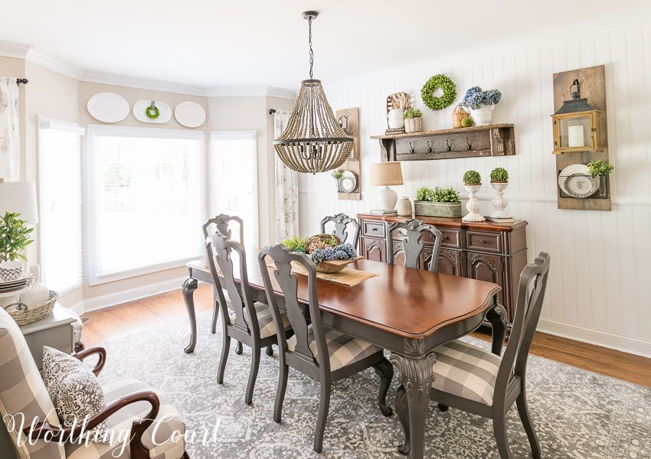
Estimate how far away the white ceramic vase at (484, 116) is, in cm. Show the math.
Endpoints: (470, 114), (492, 114)
Physical size ~ 21.2 cm
Apparent size = 492 - 470 = 22 px
Focal length ~ 400 px
Depth = focal length * physical size / apparent size = 400 * 21.2 / 22 = 385.5 cm
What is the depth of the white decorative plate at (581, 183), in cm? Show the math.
Endpoints: (557, 181), (599, 181)
Physical size ~ 35.8 cm
Apparent size = 599 - 557 = 42 px
Depth = focal length * physical size / apparent size = 400 * 35.8 / 42 = 341.0 cm
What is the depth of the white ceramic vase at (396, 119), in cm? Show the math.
Endpoints: (395, 108), (395, 129)
Physical size ~ 23.9 cm
Apparent size = 129 - 108 = 21 px
Depth = focal length * physical size / apparent size = 400 * 23.9 / 21 = 455.2 cm
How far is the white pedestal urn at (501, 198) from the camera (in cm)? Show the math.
Endpoints: (501, 182), (501, 219)
Physical size ~ 34.9 cm
Apparent size = 219 - 182 = 37 px
Depth = focal length * physical size / apparent size = 400 * 34.9 / 37 = 377.3 cm
